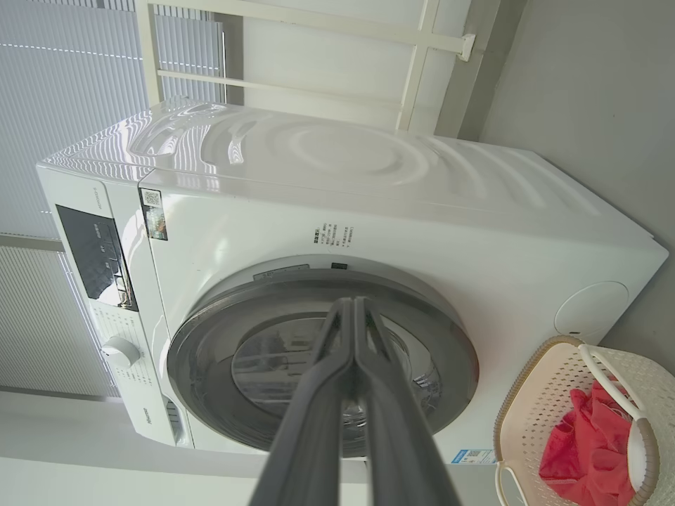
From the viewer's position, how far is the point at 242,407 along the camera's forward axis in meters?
0.55

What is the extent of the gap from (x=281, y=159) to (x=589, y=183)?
2.054ft

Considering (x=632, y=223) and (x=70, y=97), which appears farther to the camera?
(x=70, y=97)

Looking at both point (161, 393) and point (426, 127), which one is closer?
point (161, 393)

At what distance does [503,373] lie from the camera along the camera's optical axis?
1.683 feet

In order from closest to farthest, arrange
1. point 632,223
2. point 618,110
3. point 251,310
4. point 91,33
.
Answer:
point 251,310
point 632,223
point 618,110
point 91,33

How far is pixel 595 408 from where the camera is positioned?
1.449 feet

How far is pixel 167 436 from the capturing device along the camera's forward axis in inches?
25.13

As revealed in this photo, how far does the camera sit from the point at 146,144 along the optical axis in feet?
1.70

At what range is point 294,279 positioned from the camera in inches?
16.03

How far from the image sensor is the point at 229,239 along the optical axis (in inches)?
17.32

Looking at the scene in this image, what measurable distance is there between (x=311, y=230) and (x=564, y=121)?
2.465 ft

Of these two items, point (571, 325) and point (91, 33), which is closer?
point (571, 325)

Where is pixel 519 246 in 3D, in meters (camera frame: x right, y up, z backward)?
(0.225, 0.008, -0.427)

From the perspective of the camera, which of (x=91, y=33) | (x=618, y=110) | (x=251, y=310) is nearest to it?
(x=251, y=310)

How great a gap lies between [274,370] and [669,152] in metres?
0.70

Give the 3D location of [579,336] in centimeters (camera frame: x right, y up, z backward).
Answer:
(34.2, -11.8, -47.2)

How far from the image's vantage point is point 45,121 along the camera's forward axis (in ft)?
4.23

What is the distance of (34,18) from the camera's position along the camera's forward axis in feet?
3.75

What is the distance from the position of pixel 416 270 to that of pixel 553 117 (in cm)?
71.2

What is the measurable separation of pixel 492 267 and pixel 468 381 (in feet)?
0.55

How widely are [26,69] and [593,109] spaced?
5.666 feet

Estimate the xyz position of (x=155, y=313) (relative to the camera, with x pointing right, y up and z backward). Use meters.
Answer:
(-0.269, -0.089, -0.502)
